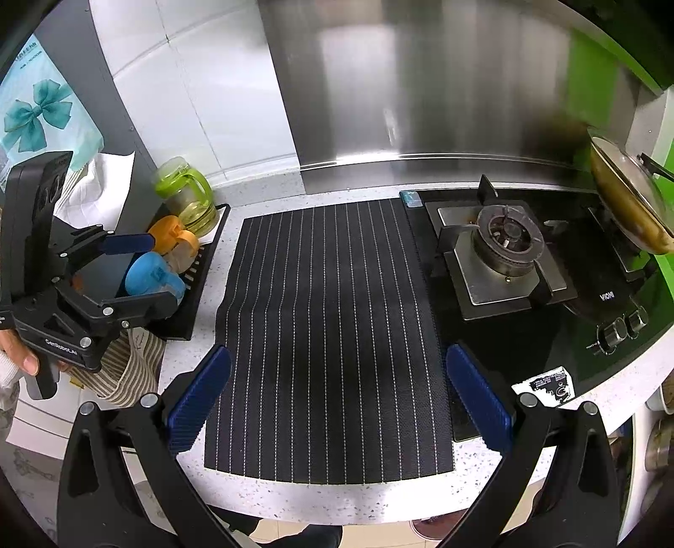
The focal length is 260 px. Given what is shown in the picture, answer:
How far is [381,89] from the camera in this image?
13.16 inches

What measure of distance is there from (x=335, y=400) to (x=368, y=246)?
23.1 centimetres

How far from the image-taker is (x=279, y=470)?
0.229m

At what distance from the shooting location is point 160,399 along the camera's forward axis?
0.209 ft

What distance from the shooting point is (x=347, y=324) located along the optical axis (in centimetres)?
32.8

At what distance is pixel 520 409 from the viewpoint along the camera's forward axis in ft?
0.192

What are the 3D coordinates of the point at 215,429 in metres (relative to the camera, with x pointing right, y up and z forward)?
(-0.157, -0.200, 0.261)

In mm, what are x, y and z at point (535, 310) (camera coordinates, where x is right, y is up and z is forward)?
(277, -52, 282)

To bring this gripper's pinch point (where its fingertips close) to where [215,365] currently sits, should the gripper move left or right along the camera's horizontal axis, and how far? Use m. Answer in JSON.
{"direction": "left", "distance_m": 0.051}

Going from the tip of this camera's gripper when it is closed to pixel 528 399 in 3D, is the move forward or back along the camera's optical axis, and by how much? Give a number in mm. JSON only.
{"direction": "back", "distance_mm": 68}

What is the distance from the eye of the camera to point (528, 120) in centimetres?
33.6

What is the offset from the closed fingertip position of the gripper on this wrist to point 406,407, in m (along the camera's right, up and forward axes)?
(0.077, -0.114, 0.128)

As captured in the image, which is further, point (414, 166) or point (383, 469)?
point (414, 166)

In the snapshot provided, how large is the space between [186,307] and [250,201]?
251mm

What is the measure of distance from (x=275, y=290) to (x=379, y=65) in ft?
1.263

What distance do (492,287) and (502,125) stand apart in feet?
1.055

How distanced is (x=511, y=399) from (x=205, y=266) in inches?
18.41

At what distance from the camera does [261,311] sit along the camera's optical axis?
35.1 cm

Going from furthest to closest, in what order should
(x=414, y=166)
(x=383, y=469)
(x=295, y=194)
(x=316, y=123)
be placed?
(x=295, y=194) > (x=414, y=166) > (x=316, y=123) > (x=383, y=469)

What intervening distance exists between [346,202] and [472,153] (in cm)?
27.2

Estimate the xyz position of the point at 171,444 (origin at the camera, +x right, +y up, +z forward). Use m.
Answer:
(-0.051, -0.052, 0.054)

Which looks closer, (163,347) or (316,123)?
(163,347)

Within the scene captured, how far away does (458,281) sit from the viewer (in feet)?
1.076

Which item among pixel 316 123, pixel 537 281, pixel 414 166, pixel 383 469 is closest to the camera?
pixel 383 469

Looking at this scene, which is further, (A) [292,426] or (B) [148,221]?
(B) [148,221]

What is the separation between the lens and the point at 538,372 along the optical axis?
0.237 metres

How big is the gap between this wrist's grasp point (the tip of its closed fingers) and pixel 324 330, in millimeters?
202
